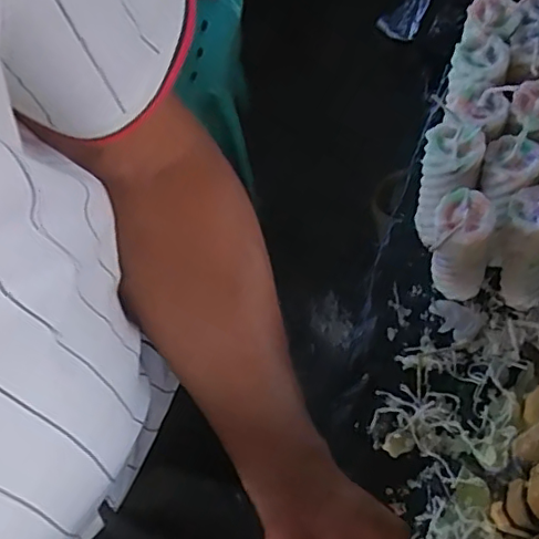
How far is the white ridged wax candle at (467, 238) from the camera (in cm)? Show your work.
Edge pixels: (469, 189), (455, 301)
Physical size: about 10.8 cm
Size in the image = sqrt((469 - 455)^2 + (301 - 189)^2) = 113 px
Focal length: about 620 px
Depth = focal length * physical size / size in the image = 620 * 10.8 / 113 = 59.3 cm
